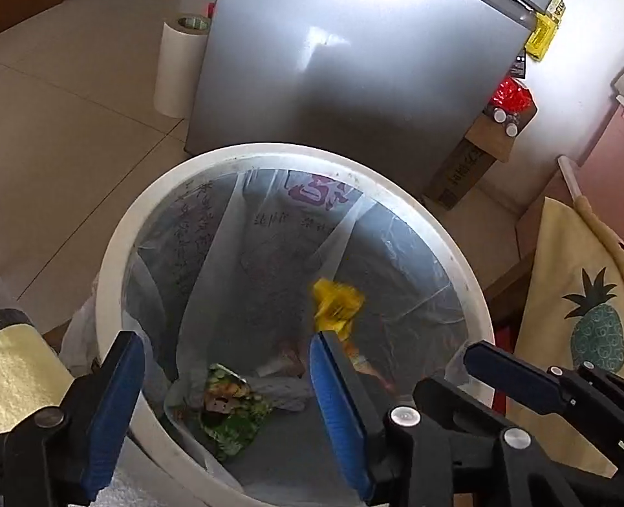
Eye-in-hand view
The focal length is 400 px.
Along the viewing direction, how far away is pixel x=418, y=49?
Approximately 0.535 m.

Checking: how far is pixel x=139, y=6 from my camera right now?
Approximately 1.263 m.

What's the depth of pixel x=557, y=355 in this frame?
Approximately 0.465 m.

